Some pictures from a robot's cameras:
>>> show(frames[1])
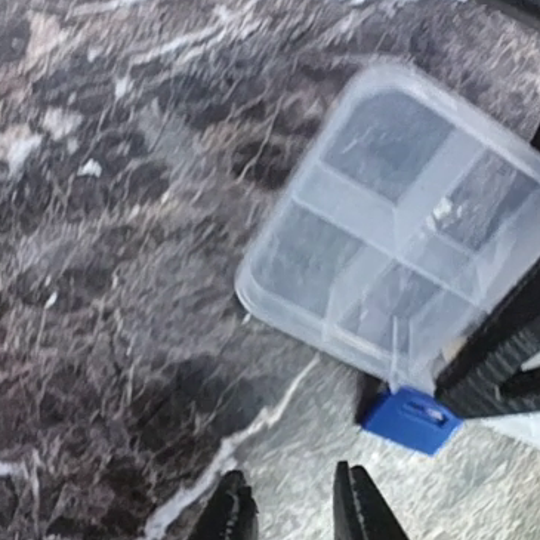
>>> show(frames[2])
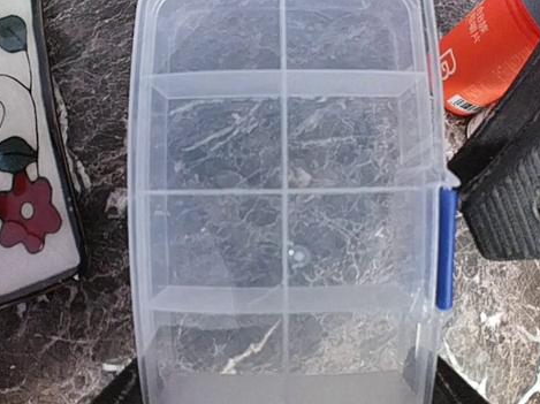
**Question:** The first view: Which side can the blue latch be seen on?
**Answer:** right

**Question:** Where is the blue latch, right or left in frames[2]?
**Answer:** right

